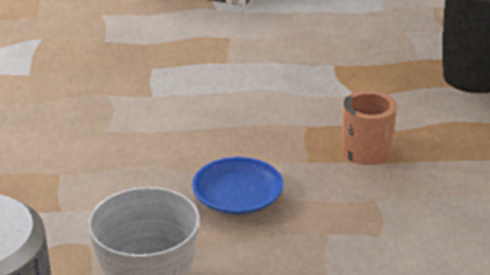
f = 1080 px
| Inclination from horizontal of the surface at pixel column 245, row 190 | 0° |
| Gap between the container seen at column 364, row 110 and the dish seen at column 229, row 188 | 0.050 metres |
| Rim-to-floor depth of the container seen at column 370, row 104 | 0.032 metres |
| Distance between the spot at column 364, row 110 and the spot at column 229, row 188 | 0.103 metres |
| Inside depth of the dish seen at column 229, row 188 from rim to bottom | 0.007 metres |
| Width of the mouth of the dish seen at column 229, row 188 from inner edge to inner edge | 0.050 metres |
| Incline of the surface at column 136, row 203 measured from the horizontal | 83° |
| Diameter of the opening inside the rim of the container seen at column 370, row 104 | 0.024 metres |
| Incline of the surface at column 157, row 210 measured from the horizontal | 81° |
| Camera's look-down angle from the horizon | 34° |
